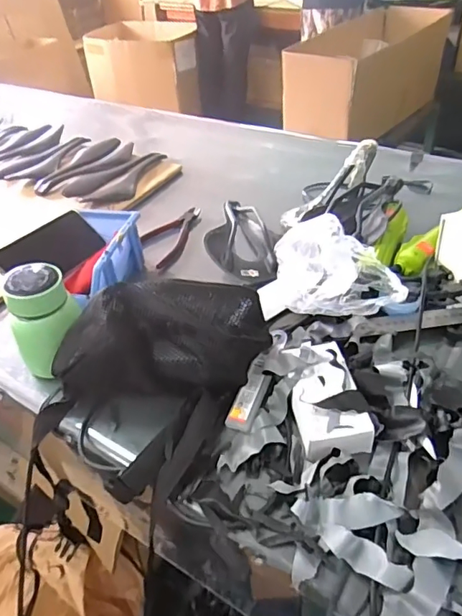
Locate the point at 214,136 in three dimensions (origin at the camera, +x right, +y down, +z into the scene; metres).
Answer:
(-0.039, -0.411, 1.183)

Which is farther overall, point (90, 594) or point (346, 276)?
point (90, 594)

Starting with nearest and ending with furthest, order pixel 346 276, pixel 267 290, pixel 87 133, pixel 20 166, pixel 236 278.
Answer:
pixel 346 276
pixel 267 290
pixel 236 278
pixel 20 166
pixel 87 133

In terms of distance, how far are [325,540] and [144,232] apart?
1.813 feet

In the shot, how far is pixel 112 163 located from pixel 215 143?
0.264m

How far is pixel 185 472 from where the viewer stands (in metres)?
0.465

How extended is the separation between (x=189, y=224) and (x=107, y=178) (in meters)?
0.241

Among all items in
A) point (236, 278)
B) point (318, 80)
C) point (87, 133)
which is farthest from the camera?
point (318, 80)

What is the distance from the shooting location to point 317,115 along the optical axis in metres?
1.990

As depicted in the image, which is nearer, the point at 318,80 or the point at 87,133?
the point at 87,133

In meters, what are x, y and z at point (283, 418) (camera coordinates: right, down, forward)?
(0.054, 0.113, 0.505)

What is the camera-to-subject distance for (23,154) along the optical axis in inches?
43.25

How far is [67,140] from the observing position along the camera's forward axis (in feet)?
3.692

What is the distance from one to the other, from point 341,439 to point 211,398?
5.02 inches

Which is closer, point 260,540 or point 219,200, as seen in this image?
point 260,540

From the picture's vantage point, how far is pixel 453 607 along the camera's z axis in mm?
365

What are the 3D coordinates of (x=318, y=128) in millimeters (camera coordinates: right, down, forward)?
(356, -729, 2004)

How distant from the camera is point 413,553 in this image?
1.285ft

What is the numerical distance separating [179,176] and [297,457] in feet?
2.229

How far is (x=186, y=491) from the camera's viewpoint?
1.493ft

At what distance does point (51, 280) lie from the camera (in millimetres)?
538

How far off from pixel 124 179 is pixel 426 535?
0.793m

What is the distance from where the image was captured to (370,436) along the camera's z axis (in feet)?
1.508
